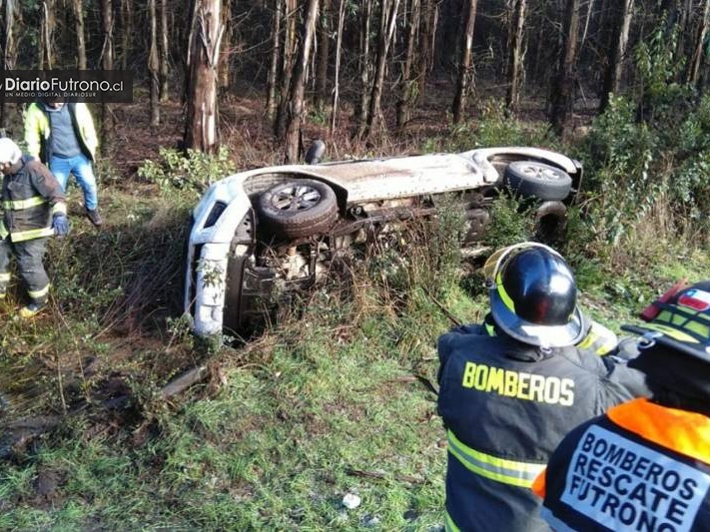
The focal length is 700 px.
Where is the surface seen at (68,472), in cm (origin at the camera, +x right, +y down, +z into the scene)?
(-158, 114, 388)

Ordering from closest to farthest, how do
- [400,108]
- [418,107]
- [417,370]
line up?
[417,370]
[400,108]
[418,107]

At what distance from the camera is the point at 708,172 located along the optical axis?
324 inches

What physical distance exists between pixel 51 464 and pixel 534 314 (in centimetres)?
309

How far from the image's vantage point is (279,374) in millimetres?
4789

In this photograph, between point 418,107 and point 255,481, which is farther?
point 418,107

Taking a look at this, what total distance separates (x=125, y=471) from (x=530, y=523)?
2.73 meters

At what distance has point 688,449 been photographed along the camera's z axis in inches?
48.4

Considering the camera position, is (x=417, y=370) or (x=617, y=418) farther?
(x=417, y=370)

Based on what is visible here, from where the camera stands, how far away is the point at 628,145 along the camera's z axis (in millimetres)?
7925

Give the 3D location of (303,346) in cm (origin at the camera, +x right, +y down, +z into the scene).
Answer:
(-37, 58, 501)

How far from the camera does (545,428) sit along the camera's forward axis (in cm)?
186

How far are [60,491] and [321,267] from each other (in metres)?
2.52

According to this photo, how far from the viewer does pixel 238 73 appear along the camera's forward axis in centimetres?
1886

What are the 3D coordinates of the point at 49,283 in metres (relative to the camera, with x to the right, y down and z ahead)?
(-2.50, 0.15, 5.77)

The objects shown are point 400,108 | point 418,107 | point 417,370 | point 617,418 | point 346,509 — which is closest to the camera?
point 617,418

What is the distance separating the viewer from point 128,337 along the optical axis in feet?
18.0

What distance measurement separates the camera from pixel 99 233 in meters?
6.51

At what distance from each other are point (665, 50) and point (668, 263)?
3.13 metres

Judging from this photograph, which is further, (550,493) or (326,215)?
(326,215)

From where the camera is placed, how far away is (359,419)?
444 cm

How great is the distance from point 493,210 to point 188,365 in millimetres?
3000

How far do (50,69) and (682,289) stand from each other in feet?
33.5
